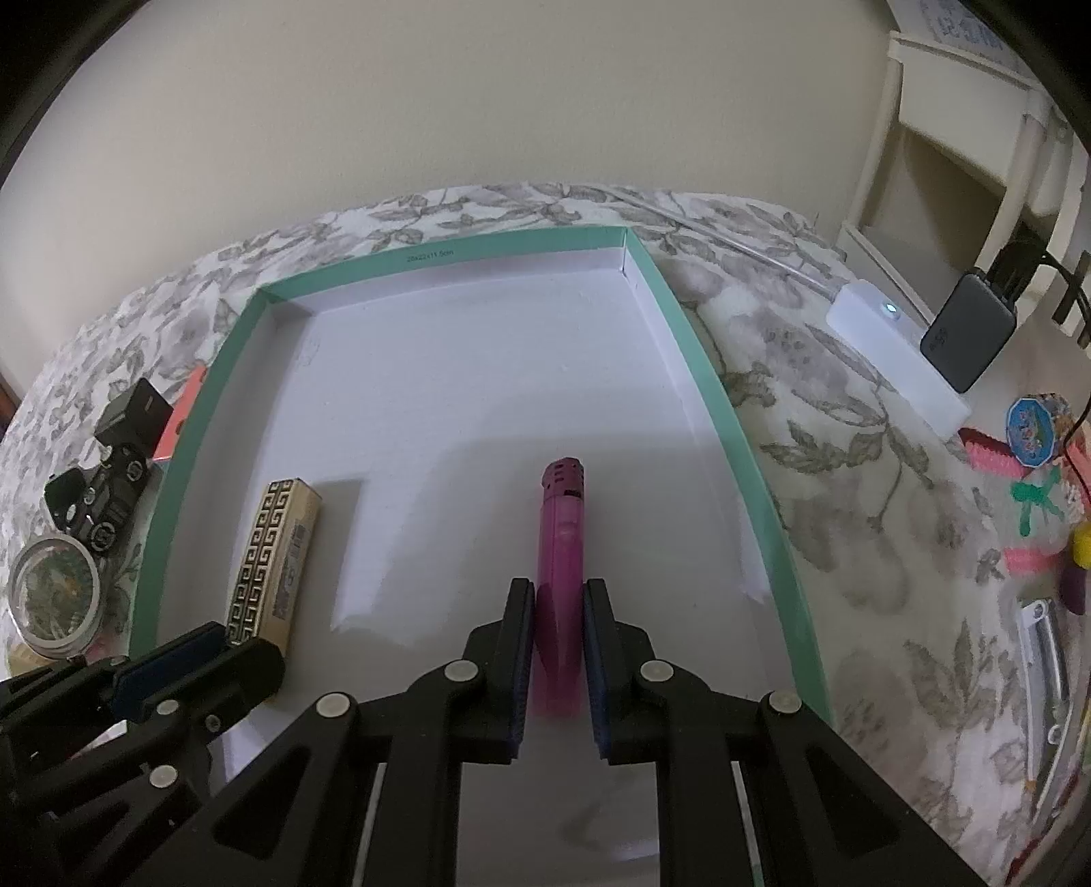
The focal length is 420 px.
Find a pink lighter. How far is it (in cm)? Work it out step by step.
Location: (560, 546)
Opposite edges: (536, 586), (582, 588)
Size in pixels = sqrt((582 - 536)**2 + (588 - 586)**2) = 46 px
Real size ~ 1.3 cm
Distance = focal length * real size / size in pixels = 420 * 1.3 / 46 = 11.9 cm
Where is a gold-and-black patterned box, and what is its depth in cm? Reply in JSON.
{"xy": [273, 560], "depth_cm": 12.1}
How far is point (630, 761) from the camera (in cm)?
6.7
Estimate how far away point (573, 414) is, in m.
0.172
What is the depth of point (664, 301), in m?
0.180
